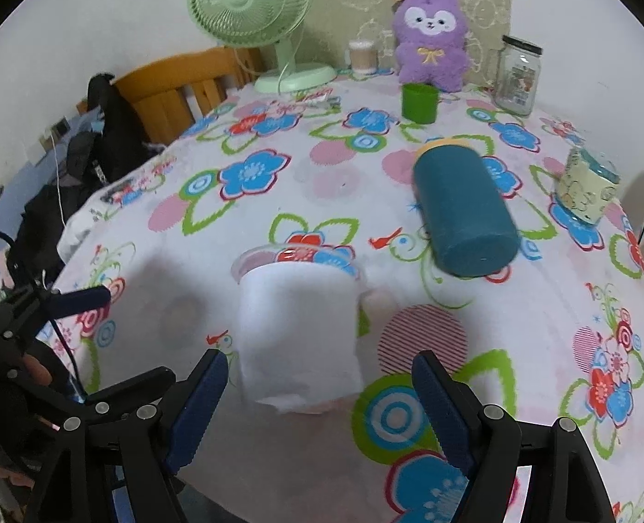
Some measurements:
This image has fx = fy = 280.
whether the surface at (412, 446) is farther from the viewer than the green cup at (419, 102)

No

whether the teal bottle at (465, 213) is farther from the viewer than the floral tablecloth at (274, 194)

No

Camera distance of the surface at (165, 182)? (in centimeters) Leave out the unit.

33

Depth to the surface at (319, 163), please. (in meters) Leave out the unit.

0.30

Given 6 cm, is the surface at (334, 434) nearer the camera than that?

No

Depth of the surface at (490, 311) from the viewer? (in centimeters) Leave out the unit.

17

